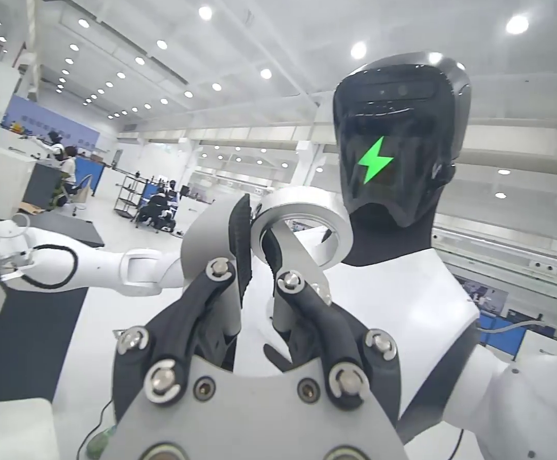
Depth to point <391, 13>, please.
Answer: That's 11.6 ft.
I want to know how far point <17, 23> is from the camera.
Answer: 14.7 ft or so.
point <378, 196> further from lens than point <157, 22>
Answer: No.
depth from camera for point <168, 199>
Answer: Depth: 18.1 ft.
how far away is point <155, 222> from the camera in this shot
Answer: Looks like 17.4 ft.
